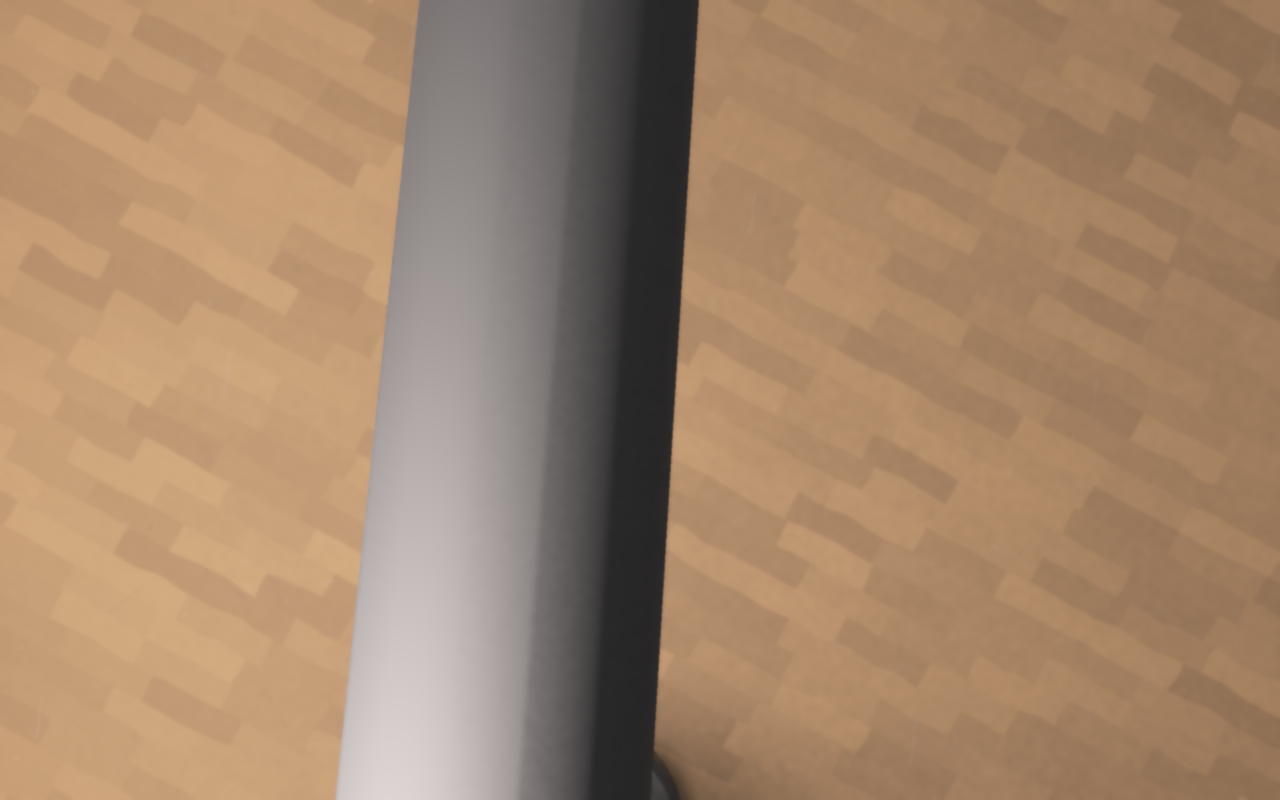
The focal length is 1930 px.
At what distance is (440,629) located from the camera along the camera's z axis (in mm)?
330

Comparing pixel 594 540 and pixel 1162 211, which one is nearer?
pixel 594 540

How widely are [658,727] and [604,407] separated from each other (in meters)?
0.574

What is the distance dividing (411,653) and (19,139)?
654 millimetres

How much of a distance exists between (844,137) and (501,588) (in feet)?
2.011

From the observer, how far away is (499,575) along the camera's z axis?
332 mm

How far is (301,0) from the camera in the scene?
0.914 m

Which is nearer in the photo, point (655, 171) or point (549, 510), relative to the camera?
point (549, 510)

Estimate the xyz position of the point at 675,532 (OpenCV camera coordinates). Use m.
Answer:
(0.017, 0.062, 0.903)

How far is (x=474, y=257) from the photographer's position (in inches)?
13.76

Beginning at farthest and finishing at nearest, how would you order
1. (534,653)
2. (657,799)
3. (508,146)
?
(657,799) → (508,146) → (534,653)

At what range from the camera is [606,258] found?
0.352m

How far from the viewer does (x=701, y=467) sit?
904mm

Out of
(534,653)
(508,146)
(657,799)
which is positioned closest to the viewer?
(534,653)

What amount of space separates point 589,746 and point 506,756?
0.015m

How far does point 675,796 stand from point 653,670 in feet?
1.741

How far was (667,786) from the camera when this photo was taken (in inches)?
34.03

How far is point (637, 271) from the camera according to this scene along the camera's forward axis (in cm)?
35.6

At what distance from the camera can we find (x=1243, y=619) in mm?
901

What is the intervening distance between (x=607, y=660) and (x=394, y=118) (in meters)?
0.613

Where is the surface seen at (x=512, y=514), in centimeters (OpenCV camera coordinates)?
(-2.2, 2.0, 33.5)

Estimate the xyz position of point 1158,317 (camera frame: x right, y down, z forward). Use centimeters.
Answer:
(24.4, -3.9, 90.8)

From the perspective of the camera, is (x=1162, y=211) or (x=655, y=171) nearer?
(x=655, y=171)
